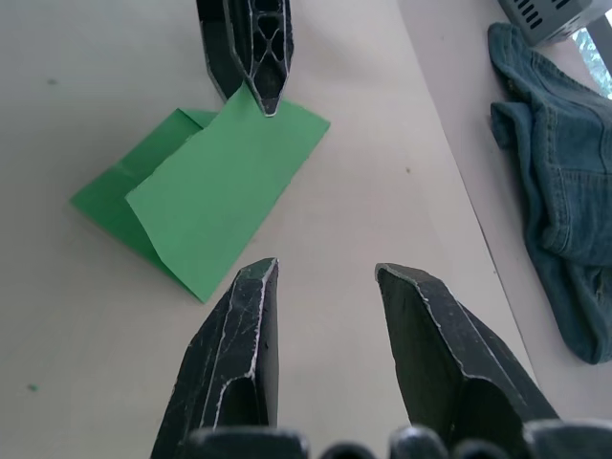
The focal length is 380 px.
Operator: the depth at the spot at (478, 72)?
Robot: approx. 16.0 inches
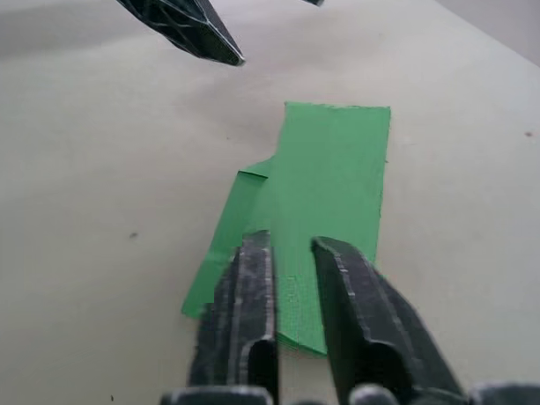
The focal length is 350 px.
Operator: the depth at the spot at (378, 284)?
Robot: approx. 2.8 inches
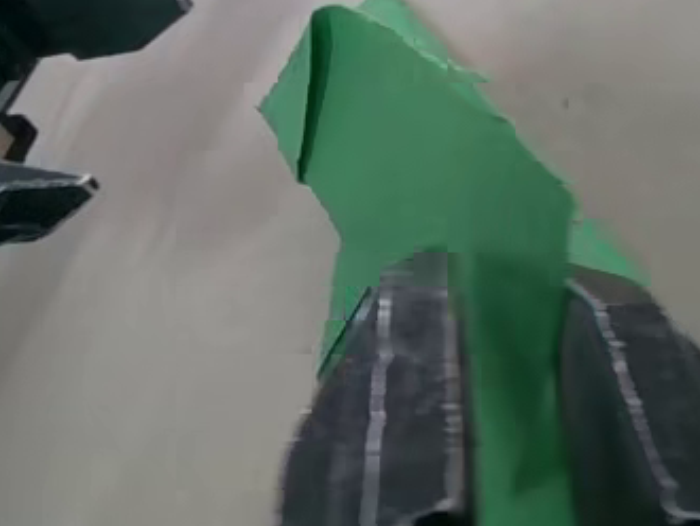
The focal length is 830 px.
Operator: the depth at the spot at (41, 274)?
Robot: approx. 15.4 inches
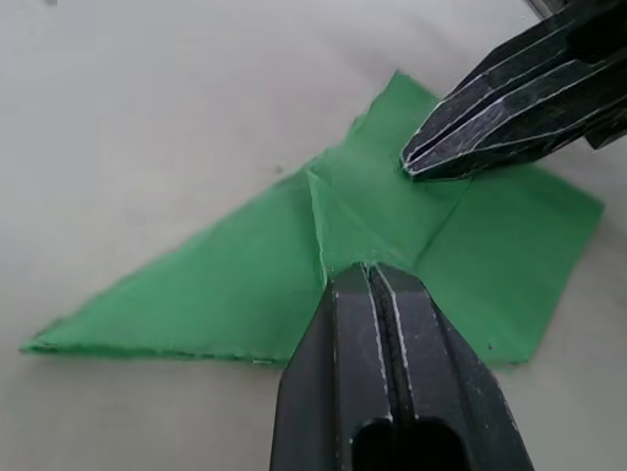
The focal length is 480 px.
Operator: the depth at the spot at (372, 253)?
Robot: approx. 4.6 inches
